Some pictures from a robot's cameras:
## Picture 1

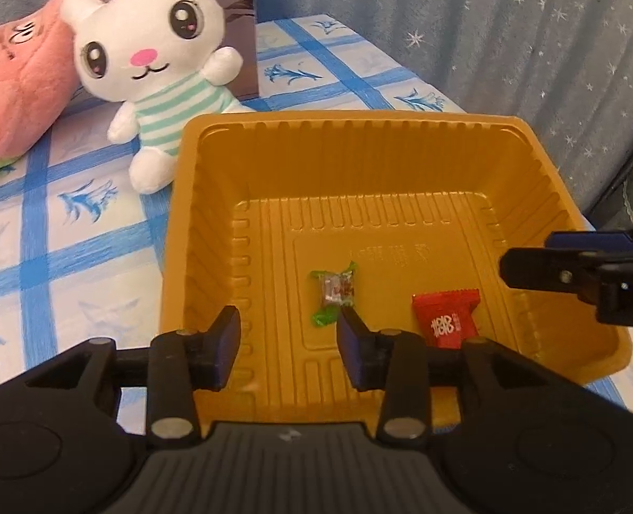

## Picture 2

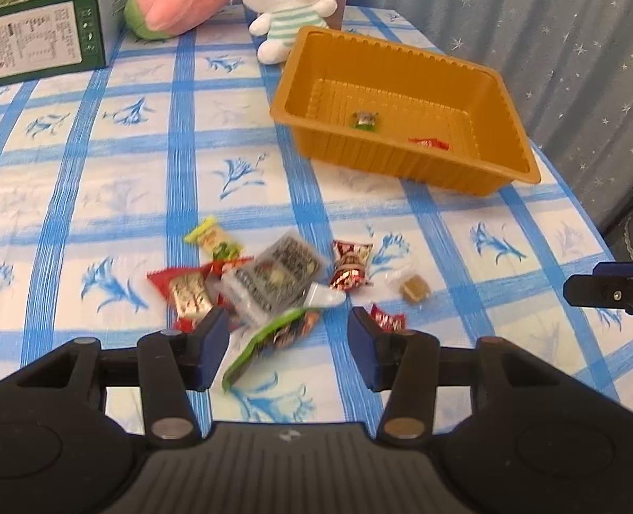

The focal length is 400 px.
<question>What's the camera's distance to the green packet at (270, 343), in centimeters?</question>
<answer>Looks like 26.0cm.</answer>
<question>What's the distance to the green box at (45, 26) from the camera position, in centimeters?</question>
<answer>The camera is 36.7cm from the green box at (45, 26).</answer>
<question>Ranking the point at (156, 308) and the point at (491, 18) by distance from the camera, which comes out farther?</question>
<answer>The point at (491, 18) is further.</answer>
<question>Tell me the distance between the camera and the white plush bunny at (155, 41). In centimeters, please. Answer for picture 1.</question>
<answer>Roughly 22.7cm.</answer>
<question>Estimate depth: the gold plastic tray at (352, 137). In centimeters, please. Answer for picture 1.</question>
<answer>Estimated at 27.4cm.</answer>
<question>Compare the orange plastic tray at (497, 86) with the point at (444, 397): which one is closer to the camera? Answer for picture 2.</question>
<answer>The point at (444, 397).</answer>
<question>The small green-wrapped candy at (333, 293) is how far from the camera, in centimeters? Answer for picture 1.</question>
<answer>The camera is 24.8cm from the small green-wrapped candy at (333, 293).</answer>
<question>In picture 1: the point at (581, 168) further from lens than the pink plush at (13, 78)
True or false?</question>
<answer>true</answer>
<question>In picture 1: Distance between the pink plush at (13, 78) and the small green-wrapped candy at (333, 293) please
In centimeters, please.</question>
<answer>Somewhere around 33.2cm.</answer>
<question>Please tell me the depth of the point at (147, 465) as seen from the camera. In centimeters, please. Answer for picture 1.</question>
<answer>Roughly 5.2cm from the viewpoint.</answer>
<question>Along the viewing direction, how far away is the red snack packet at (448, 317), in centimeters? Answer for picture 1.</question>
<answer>I'd say 23.6cm.</answer>
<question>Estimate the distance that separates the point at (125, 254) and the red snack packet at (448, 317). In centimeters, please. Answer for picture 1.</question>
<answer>I get 22.9cm.</answer>
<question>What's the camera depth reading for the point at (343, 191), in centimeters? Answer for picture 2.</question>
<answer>Estimated at 38.2cm.</answer>
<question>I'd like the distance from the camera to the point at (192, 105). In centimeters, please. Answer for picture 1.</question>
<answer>The camera is 26.8cm from the point at (192, 105).</answer>
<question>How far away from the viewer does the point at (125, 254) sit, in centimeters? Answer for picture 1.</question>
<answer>Somewhere near 27.1cm.</answer>
